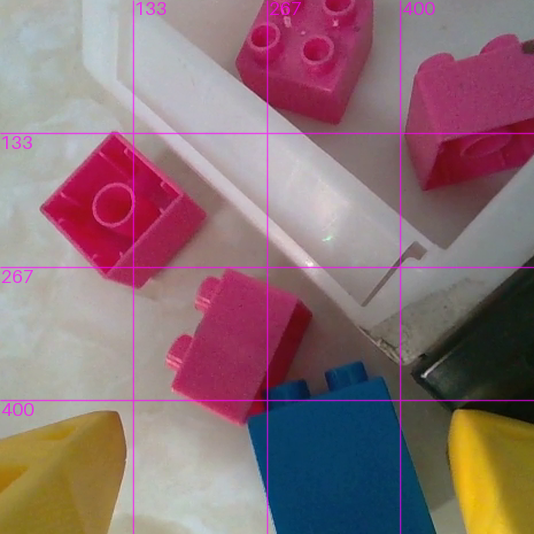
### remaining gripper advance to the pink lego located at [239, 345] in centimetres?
Still 1.6 centimetres.

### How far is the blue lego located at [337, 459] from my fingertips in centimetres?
About 1.2 centimetres straight-line.

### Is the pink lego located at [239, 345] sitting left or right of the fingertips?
Pretty sure it's left.

